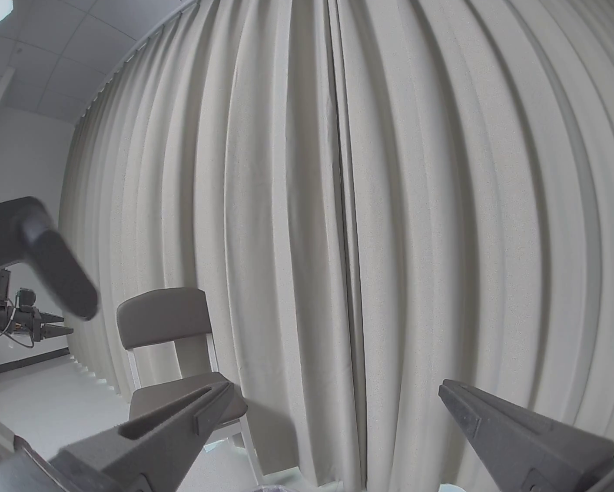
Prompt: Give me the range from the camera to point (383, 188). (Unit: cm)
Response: 53.1 centimeters

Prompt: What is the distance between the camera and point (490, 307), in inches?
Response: 16.8 inches

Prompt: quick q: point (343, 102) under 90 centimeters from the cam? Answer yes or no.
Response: yes

